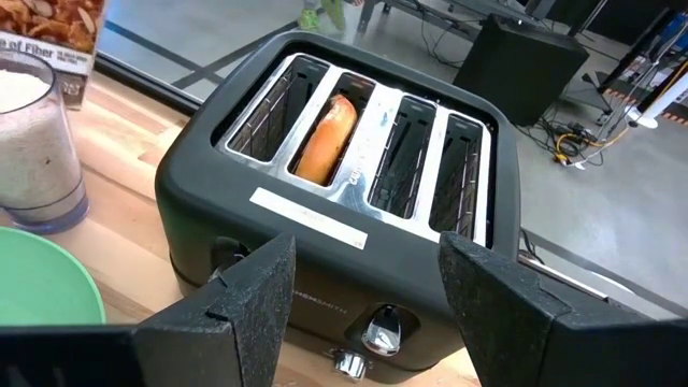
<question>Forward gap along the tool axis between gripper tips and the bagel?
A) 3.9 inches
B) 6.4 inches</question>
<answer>B</answer>
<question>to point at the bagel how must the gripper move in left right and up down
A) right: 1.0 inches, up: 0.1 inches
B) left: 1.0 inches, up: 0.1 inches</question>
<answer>B</answer>
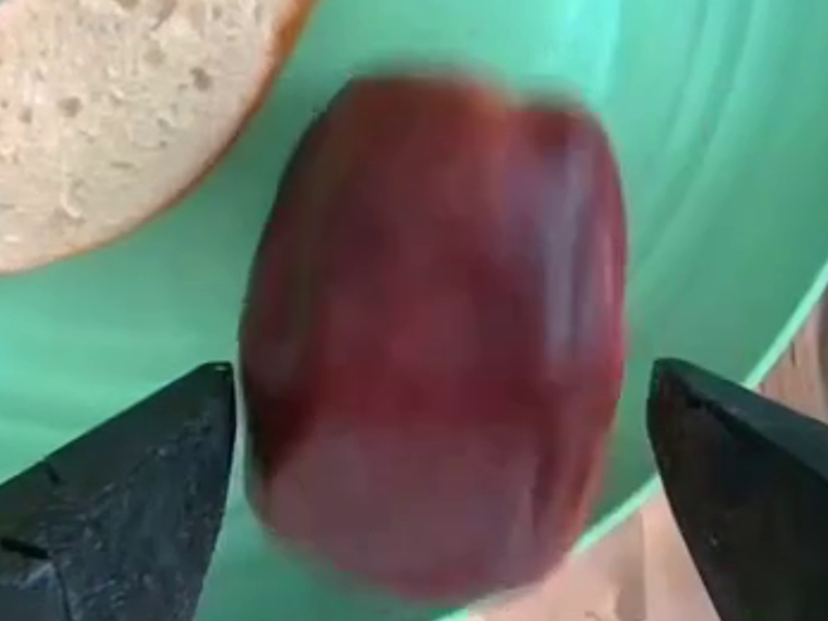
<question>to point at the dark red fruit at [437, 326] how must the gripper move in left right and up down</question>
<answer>Left: 0.2 inches, up: 0.6 inches</answer>
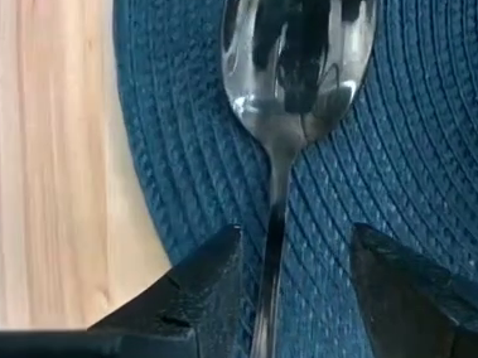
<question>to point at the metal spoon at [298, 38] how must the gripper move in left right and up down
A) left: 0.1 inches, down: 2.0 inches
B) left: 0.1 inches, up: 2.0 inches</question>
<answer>B</answer>
